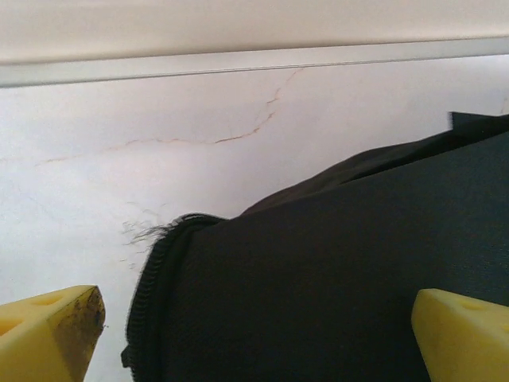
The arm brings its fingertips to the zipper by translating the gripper 33 millimeters left, 9 millimeters down and 11 millimeters back.
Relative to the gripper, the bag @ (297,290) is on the right.
